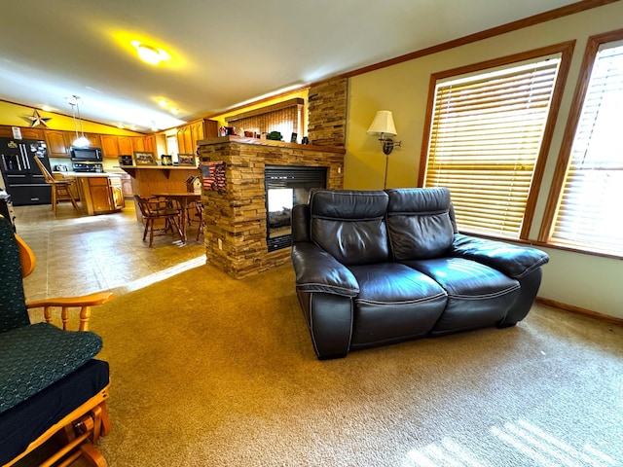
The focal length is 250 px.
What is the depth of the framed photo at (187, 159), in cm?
516.8
